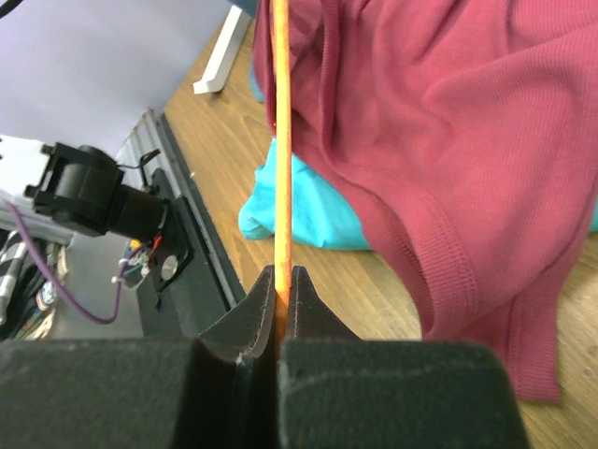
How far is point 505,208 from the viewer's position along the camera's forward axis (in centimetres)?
14.9

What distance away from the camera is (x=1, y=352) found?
0.111ft

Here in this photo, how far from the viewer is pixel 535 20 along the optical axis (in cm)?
18.0

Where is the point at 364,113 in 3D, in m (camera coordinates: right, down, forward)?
(0.042, -0.075, 0.244)

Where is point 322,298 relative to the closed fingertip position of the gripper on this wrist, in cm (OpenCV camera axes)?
(2.2, 3.6, 13.3)

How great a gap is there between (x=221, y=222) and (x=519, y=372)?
309 millimetres

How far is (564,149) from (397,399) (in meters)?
0.15

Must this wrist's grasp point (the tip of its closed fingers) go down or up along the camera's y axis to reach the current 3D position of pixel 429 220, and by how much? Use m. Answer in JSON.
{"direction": "up", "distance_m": 0.022}

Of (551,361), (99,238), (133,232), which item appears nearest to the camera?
(551,361)

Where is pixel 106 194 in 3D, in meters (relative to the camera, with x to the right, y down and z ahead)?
(-0.217, -0.036, 0.404)

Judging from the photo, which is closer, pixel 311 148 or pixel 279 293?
pixel 279 293

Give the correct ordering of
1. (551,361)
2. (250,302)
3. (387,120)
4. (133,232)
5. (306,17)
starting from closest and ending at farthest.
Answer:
1. (250,302)
2. (551,361)
3. (387,120)
4. (306,17)
5. (133,232)

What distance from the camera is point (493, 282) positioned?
0.16 m

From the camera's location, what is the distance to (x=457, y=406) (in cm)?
3.0

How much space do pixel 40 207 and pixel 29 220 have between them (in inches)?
14.60

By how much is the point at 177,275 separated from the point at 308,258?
0.636 ft

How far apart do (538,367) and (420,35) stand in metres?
0.20

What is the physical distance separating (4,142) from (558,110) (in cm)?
44.4

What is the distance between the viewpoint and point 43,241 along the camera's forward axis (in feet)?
2.29

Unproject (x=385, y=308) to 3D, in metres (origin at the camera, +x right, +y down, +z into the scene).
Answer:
(0.056, 0.055, 0.245)

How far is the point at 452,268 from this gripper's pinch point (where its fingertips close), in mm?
70

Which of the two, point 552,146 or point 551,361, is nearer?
point 552,146

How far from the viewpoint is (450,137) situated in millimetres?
193

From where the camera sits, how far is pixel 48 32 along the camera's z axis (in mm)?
541

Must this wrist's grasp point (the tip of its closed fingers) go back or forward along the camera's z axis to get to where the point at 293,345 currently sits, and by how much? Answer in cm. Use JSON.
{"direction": "back", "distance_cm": 11.5}

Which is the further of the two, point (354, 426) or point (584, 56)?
point (584, 56)

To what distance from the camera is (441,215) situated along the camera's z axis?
16.7 centimetres
